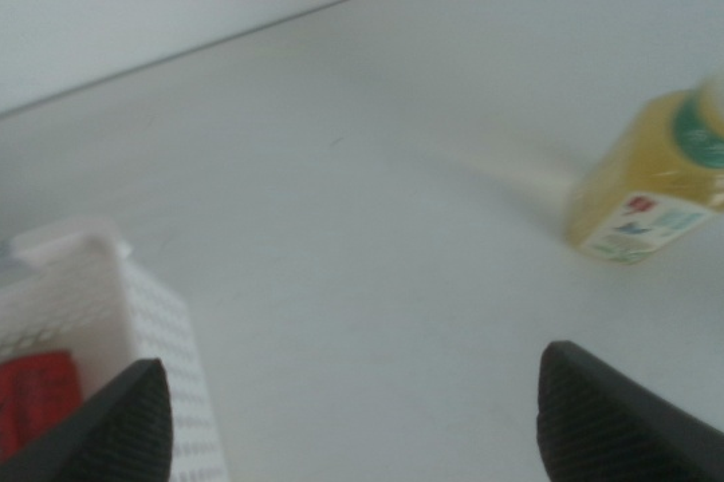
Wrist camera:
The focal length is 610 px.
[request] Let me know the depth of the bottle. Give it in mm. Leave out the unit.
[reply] 293
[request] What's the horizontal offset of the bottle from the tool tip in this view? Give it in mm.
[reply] right 157
